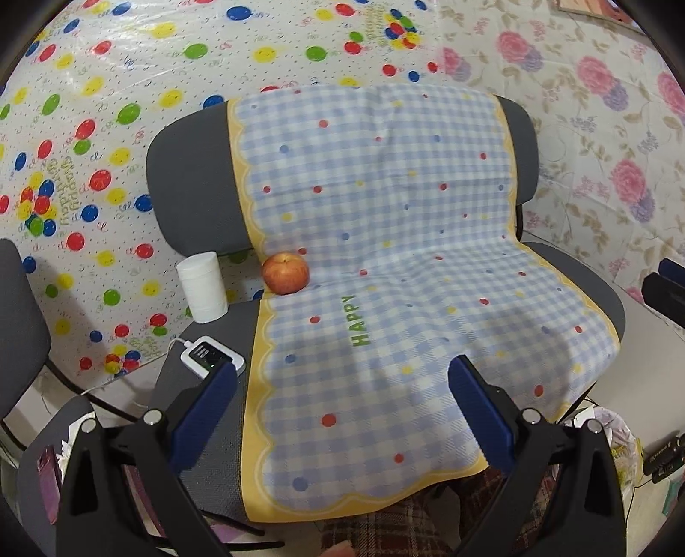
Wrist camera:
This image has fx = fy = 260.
Report x, y, z in millimetres for the red apple, relative to the camera, with axes x right, y down, z forward.
-96, -29, 431
